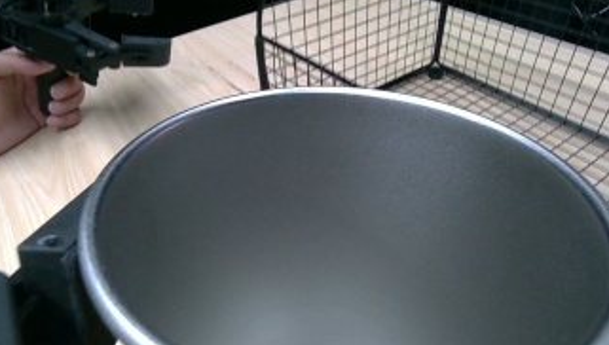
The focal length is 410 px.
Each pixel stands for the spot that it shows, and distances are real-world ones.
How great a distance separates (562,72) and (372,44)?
196mm

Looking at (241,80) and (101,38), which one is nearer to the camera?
(101,38)

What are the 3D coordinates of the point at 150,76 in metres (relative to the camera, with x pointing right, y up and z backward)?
(-0.175, 0.109, -0.455)

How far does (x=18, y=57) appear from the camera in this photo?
0.32m

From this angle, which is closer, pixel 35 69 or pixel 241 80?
pixel 35 69

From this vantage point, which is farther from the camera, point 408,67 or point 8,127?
point 408,67

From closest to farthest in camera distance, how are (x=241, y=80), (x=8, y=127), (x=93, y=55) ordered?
(x=93, y=55)
(x=8, y=127)
(x=241, y=80)

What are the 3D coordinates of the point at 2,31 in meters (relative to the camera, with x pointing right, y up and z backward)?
(-0.237, 0.111, -0.304)

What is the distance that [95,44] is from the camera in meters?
0.31

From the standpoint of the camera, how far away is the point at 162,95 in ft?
1.39

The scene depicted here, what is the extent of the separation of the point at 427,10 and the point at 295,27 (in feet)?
0.60

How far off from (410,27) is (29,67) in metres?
0.42

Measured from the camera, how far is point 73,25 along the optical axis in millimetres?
315

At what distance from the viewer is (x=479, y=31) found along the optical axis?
493mm

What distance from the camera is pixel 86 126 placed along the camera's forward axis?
1.269 feet

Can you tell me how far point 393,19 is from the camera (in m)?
0.53

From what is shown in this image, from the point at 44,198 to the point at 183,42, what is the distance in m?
0.28

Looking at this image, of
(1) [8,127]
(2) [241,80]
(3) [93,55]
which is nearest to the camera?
(3) [93,55]

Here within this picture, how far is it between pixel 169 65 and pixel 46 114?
0.15 m

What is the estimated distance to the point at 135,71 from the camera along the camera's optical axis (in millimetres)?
467

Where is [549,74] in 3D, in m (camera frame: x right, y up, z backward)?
(0.242, 0.097, -0.413)

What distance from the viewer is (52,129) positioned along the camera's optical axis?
0.39 metres

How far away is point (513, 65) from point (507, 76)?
0.03 metres
